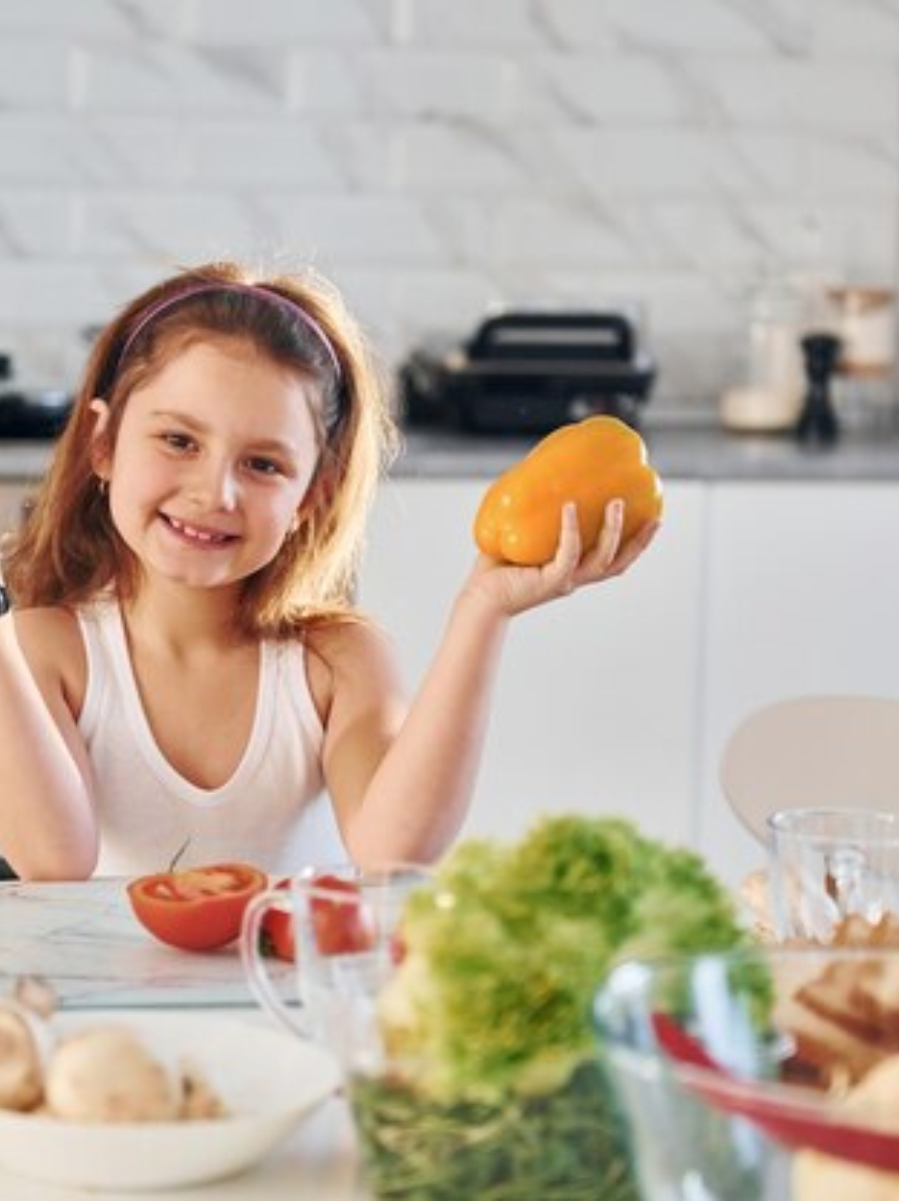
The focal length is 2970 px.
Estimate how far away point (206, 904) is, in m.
1.844
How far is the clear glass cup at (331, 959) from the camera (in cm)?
137.2
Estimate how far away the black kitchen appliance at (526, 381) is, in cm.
412.5
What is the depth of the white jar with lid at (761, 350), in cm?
437.5
